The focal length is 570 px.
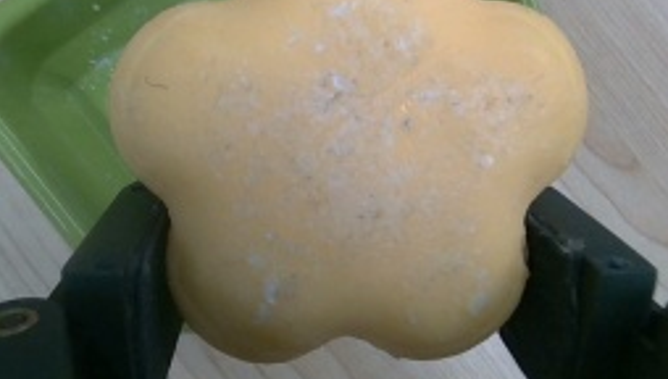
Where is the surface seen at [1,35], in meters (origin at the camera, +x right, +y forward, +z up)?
(-0.073, 0.120, 0.034)

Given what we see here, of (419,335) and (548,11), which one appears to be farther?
(548,11)

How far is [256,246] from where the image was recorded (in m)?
0.073

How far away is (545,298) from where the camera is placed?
0.081m

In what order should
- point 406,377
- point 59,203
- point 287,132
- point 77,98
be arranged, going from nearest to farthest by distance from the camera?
point 287,132, point 59,203, point 77,98, point 406,377

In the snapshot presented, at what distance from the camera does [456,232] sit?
0.076m

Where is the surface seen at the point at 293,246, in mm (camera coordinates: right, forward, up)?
(-5, 73, -7)

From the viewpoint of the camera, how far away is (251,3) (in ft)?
0.239

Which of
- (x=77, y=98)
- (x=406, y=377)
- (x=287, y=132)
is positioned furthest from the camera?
(x=406, y=377)

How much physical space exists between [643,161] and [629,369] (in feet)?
0.425

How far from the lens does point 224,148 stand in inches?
2.79

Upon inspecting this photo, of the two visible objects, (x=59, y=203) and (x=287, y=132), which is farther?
(x=59, y=203)

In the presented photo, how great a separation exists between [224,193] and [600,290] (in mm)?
48

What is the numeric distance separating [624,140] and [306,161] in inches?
5.86

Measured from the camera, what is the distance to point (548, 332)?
81 mm

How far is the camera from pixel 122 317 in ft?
0.220

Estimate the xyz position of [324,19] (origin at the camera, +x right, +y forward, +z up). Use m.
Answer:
(-0.001, 0.070, 0.021)

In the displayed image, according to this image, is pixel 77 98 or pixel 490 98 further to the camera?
pixel 77 98

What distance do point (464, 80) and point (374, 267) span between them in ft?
0.087

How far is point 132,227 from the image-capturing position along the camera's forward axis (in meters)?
0.076

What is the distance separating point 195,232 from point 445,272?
1.31 inches

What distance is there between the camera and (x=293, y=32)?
0.230 feet

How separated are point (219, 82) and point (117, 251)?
2.5cm
